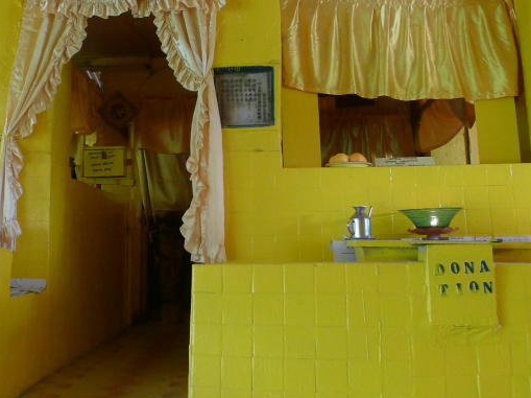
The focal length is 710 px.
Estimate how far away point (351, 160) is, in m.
5.797
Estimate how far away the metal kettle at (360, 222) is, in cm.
501.6
